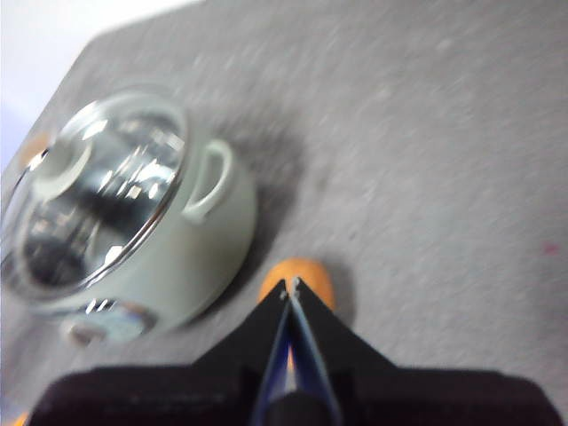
Is the pot @ x=178, y=257 nearer the camera than point x=239, y=172, or is it the reverse?
1. point x=239, y=172
2. the pot @ x=178, y=257
2
Can you tell how much farther the camera is from point x=366, y=130 than from point x=420, y=290?
1. 16.0 cm
2. 10.8 cm
3. 23.8 cm
4. 7.3 cm
2
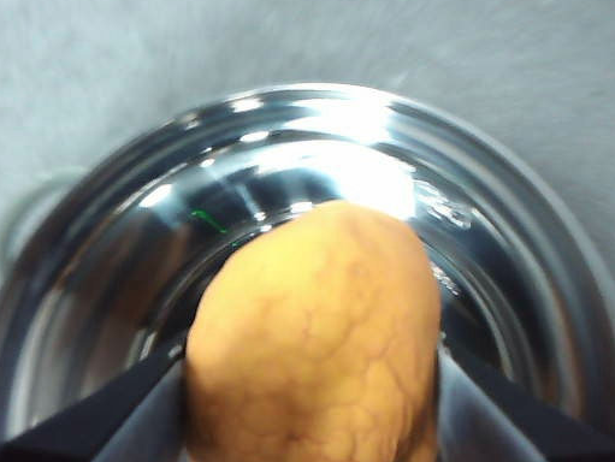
Is the potato @ x=315, y=357 nearer the camera than point x=438, y=158, or is it the reverse?
1. the potato @ x=315, y=357
2. point x=438, y=158
1
Can you tell how much farther the camera is from point x=96, y=223 than from point x=236, y=324?
1. 7.3 cm
2. 2.0 cm
3. 14.0 cm
4. 3.8 cm
3
